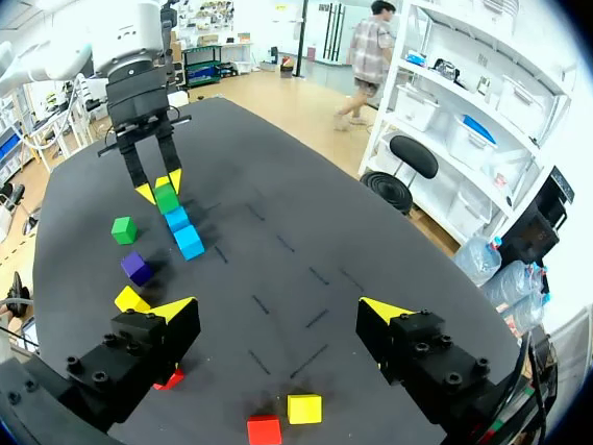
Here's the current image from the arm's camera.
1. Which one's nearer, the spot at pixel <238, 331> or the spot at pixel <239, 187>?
spot at pixel <238, 331>
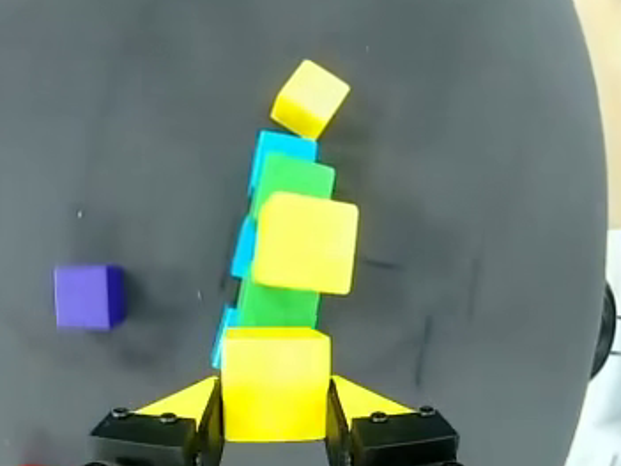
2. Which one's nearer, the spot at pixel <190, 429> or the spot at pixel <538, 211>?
spot at pixel <190, 429>
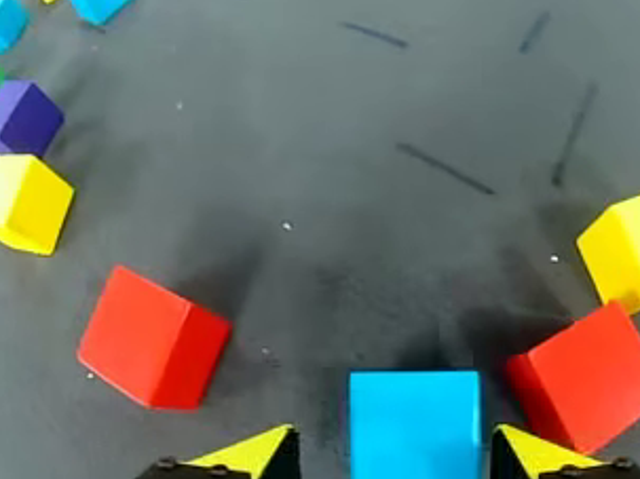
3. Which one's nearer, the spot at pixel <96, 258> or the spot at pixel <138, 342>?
spot at pixel <138, 342>
